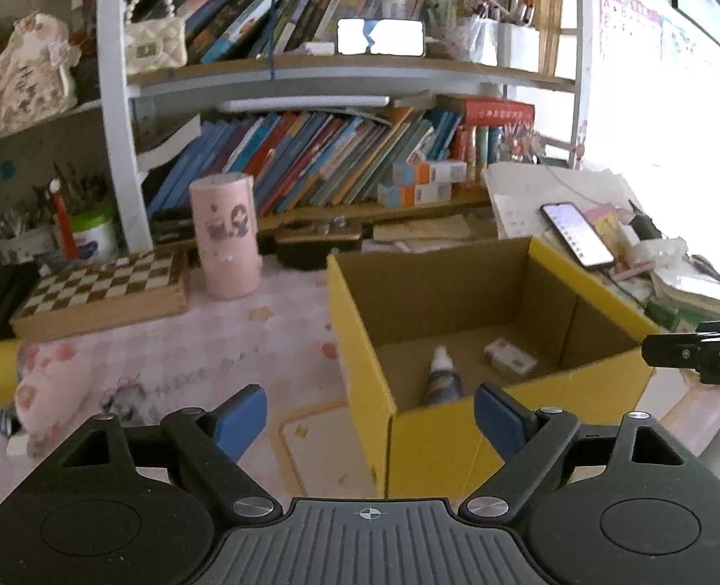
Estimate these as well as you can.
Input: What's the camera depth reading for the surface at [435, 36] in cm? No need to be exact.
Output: 64 cm.
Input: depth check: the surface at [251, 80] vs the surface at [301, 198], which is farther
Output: The surface at [301, 198].
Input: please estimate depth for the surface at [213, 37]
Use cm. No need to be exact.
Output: 52 cm.
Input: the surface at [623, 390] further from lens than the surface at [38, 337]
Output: No.
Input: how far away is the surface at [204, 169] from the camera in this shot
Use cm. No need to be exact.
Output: 65 cm.
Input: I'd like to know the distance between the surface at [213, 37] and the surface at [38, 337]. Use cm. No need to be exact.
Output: 53 cm.
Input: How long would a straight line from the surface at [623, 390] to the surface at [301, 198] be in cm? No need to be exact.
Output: 63 cm.
